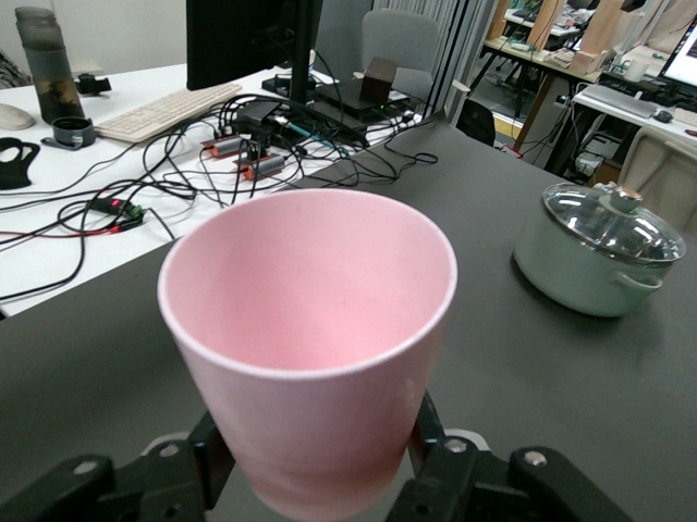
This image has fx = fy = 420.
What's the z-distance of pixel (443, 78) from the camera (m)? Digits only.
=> 1.239
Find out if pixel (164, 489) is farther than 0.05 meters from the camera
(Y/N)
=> Y
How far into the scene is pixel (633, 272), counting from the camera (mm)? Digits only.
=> 639
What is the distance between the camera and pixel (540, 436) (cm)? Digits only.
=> 53.9
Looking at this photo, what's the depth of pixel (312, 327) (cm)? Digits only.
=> 15.6
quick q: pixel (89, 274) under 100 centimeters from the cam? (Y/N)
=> Y
